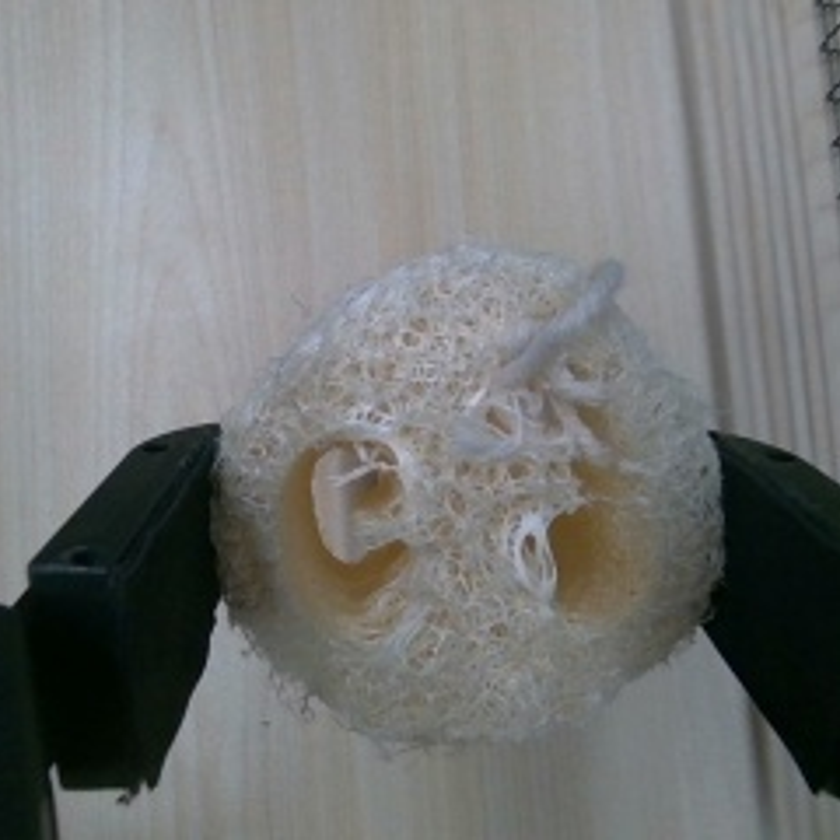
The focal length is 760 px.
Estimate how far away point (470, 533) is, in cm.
7.5
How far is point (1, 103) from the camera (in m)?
0.207
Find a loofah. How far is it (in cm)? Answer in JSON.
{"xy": [467, 526], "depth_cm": 7.4}
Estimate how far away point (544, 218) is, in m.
0.200
